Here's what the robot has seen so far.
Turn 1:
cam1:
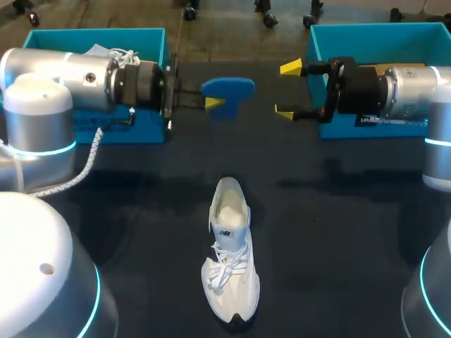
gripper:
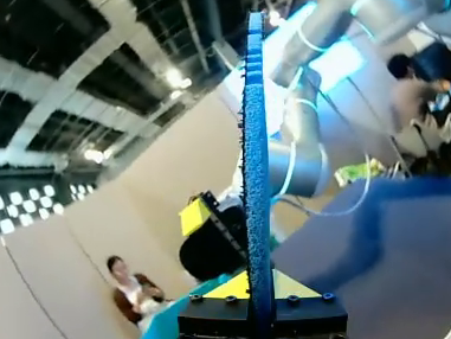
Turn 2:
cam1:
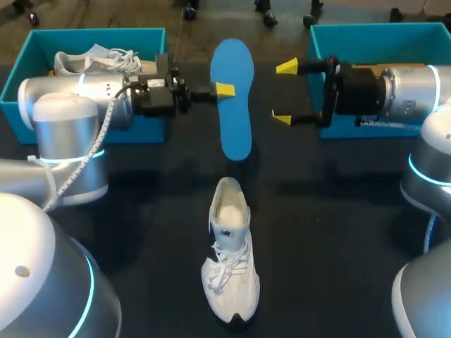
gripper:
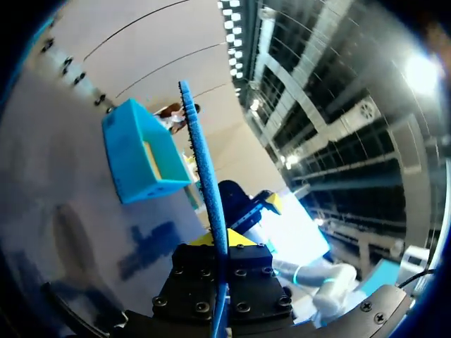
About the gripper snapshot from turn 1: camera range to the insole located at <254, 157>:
0.3ft.
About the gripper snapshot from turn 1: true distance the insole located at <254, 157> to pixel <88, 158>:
23.4ft.
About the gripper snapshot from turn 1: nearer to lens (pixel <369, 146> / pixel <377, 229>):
Pixel <377, 229>.
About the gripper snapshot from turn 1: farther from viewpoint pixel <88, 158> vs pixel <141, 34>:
Pixel <88, 158>.
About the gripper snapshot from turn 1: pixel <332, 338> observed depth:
0.2ft.
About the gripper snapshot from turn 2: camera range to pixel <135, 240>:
1.1ft.
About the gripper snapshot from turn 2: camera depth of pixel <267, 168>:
7.9ft.
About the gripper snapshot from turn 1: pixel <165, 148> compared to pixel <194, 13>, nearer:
Pixel <165, 148>.
